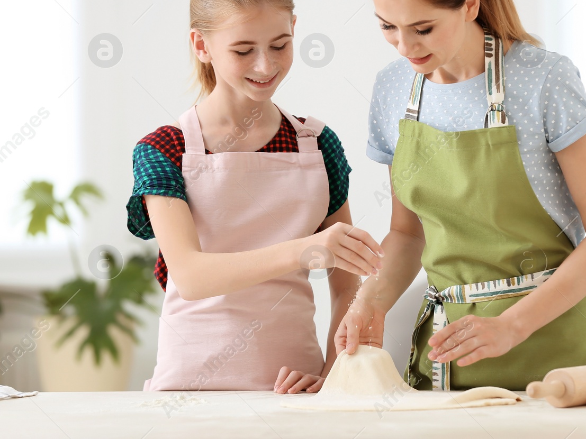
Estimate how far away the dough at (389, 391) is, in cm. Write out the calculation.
Endpoints: (298, 399), (514, 403)
True size: about 30.2 cm
Apparent size = sqrt((514 - 298)^2 + (403 - 399)^2) = 216 px
Focal length: about 2030 px
Depth = focal length * true size / apparent size = 2030 * 30.2 / 216 = 283.8 cm
